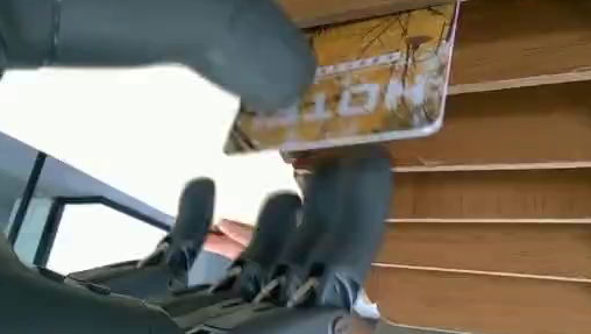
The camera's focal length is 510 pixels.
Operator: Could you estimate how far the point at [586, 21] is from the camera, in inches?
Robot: 4.7 in
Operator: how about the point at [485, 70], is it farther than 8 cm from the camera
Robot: yes
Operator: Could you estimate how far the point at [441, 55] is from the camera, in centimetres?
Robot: 10.7 cm
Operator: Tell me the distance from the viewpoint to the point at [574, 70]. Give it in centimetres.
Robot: 11.6 cm
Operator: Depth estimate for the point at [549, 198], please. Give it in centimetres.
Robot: 15.2 cm
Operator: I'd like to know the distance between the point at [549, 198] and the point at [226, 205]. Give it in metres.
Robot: 0.483 m
